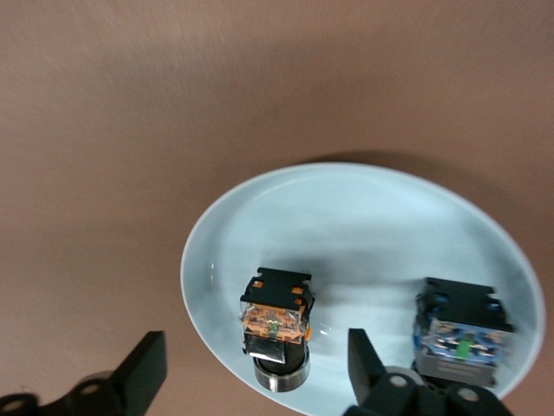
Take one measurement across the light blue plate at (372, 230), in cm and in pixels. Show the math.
Physical size: about 17.8 cm
Edge pixels: (186, 305), (530, 267)
Size in pixels = sqrt((530 - 186)^2 + (305 - 267)^2) = 346 px
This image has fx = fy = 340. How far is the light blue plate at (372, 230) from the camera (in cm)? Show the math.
Depth = focal length * physical size / size in pixels = 340 * 17.8 / 346 = 17.5 cm
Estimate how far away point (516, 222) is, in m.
0.15
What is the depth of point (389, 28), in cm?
12.6
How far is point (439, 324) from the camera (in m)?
0.15
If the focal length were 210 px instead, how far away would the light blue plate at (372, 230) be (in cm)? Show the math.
Depth = focal length * physical size / size in pixels = 210 * 17.8 / 346 = 10.8 cm
